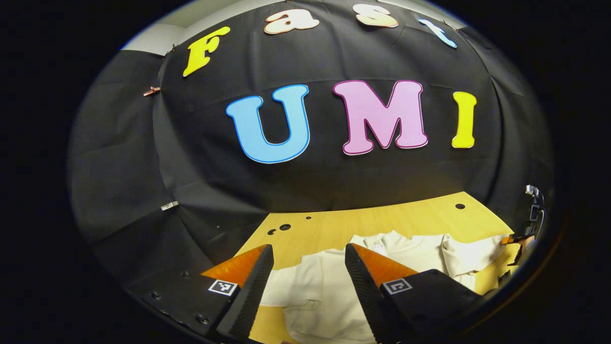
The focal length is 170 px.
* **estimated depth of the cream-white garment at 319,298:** 29.5 centimetres
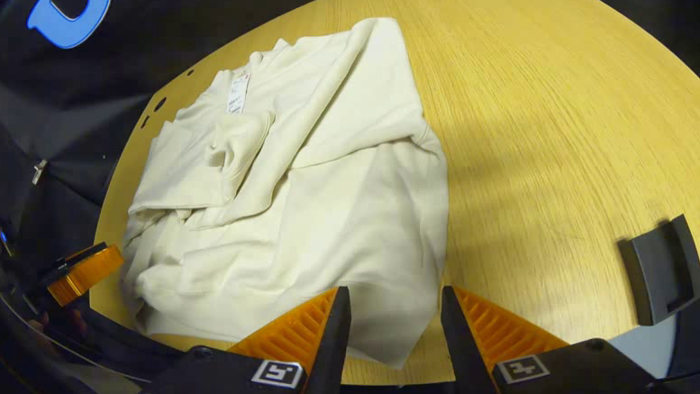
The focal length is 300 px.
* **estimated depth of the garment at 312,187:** 26.6 centimetres
